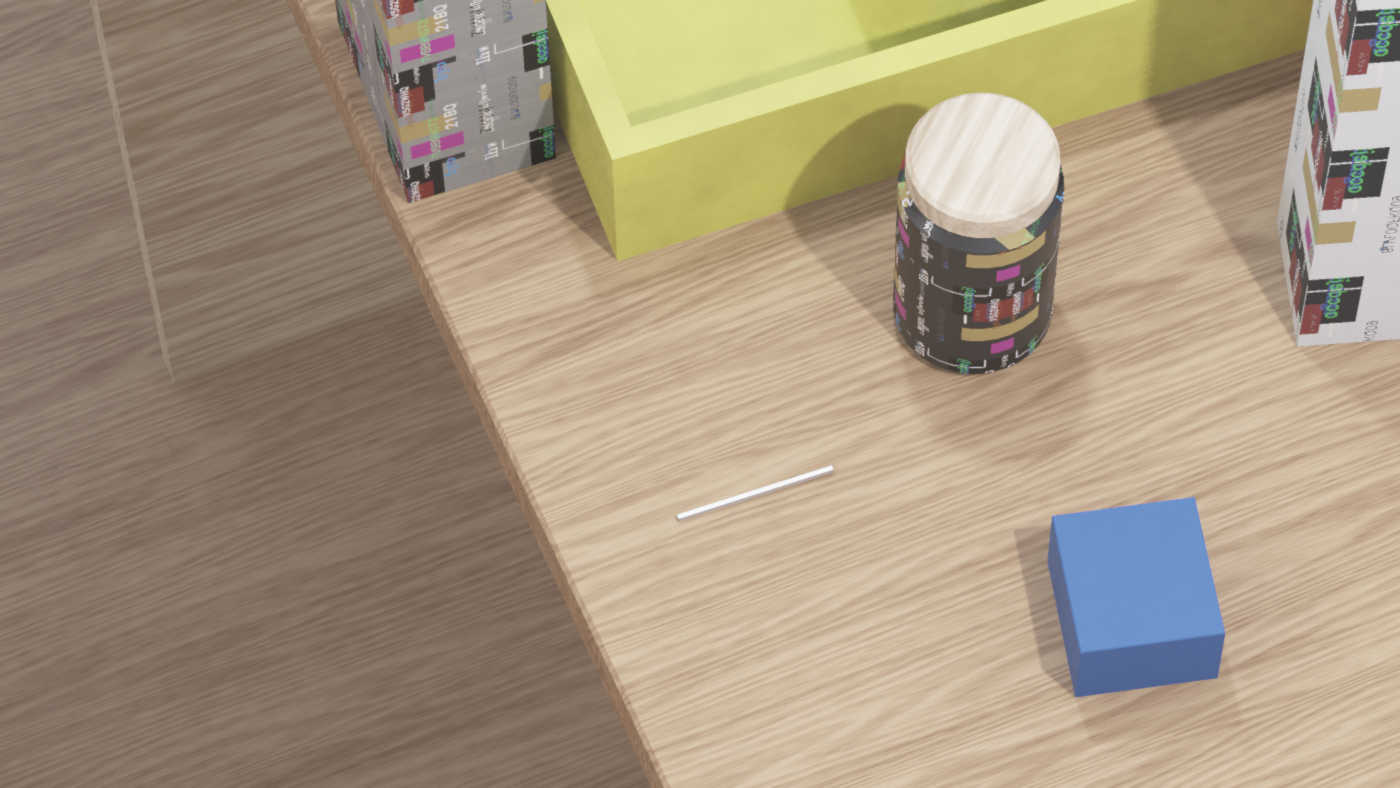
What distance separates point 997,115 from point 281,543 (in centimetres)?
119.6

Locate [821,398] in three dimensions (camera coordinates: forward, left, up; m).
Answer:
(1.968, -0.048, -0.002)

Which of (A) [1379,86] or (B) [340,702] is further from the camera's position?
(B) [340,702]

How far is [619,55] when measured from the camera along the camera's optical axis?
204.8cm

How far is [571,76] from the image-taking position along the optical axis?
77.60 inches

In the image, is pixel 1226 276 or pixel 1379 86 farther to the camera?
pixel 1226 276

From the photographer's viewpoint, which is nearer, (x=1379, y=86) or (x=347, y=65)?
(x=1379, y=86)

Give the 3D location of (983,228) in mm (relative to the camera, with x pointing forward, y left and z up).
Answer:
(1877, -107, 62)

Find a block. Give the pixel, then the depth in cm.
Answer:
(1135,597), 187.9 cm

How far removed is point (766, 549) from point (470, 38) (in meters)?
0.229

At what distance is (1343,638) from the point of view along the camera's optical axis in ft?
6.271

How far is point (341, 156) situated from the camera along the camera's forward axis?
2941 millimetres

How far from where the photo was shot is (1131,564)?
6.188 ft

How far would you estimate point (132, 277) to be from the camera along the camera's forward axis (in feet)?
10.214

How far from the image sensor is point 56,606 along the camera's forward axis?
2.997 metres

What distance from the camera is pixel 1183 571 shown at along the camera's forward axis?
1.884m

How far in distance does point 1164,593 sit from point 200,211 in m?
1.163

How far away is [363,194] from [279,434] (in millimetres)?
170
